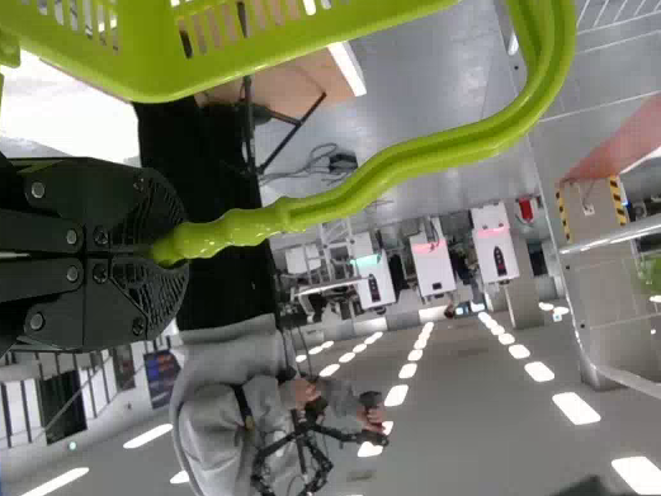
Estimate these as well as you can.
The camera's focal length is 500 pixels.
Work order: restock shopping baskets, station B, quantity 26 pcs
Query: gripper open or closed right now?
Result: The gripper is closed on the green handle.
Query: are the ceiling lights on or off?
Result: switched on
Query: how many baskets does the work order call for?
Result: 26 pcs
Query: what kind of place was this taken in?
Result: It's a large indoor workspace, like a robotics lab, with white machines and a grey floor.
Query: Looking at this photo, what's the depth of the green basket at (x=136, y=42), in centimetres? Just the number.
Result: 38.8
